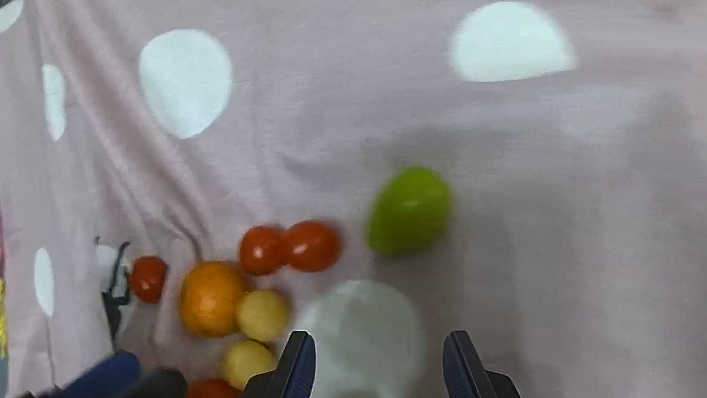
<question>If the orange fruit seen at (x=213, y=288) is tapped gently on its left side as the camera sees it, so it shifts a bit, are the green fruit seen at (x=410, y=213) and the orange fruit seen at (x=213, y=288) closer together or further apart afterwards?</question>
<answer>closer together</answer>
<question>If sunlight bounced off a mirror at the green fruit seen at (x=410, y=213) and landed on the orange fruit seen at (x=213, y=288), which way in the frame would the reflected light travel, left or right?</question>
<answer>left</answer>
